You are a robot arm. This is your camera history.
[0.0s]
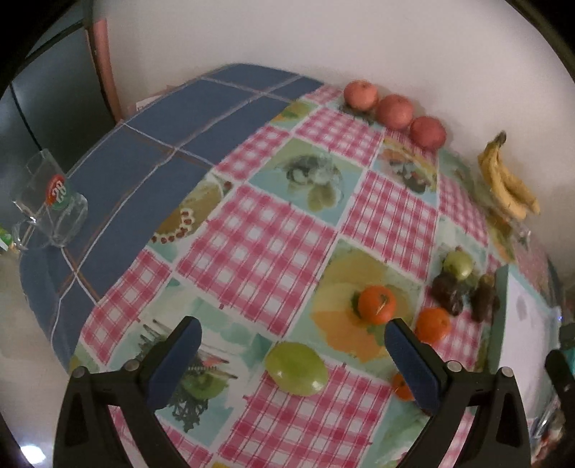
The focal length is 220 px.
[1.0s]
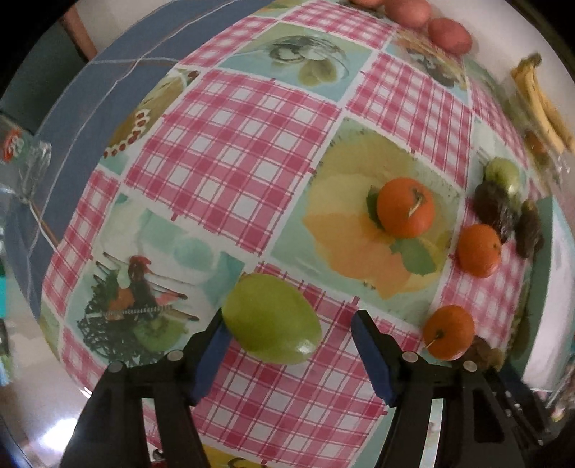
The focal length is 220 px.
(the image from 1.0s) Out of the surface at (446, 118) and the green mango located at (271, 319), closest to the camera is the green mango located at (271, 319).
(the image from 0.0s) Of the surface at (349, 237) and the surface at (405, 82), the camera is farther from the surface at (405, 82).
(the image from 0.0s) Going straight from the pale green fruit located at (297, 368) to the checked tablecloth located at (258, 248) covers 4.6 inches.
